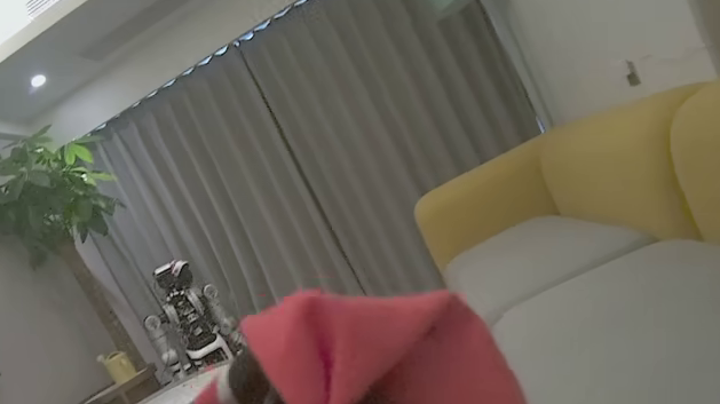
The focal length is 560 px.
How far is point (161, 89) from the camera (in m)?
3.477
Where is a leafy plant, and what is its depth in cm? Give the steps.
Location: (42, 205)
Edges: (11, 144), (61, 248)
Size in pixels = √((61 - 11)² + (248 - 144)²) = 115 px
Real size ≈ 59.3 cm
Distance = focal length × real size / size in pixels = 560 × 59.3 / 115 = 288.8 cm
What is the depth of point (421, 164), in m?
3.288
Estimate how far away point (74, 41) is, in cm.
311.9
